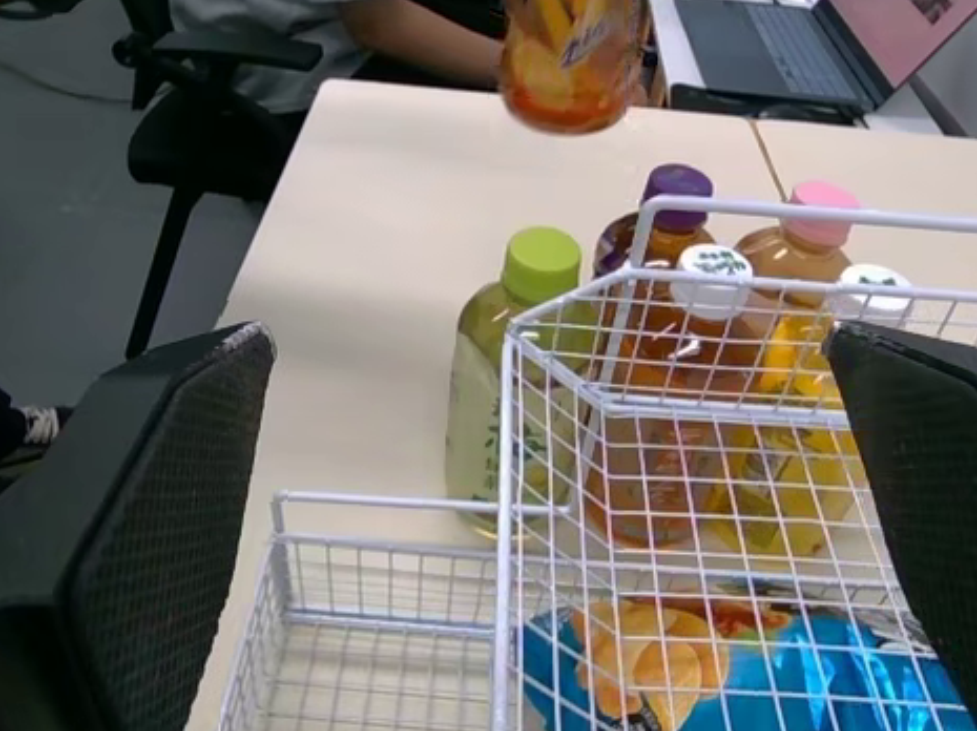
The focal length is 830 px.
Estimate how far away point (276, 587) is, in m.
0.34
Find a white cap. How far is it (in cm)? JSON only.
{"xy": [715, 303], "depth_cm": 32.3}
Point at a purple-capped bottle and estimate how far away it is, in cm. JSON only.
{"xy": [679, 230], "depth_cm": 37.4}
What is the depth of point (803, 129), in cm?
76.0
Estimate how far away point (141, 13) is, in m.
1.10
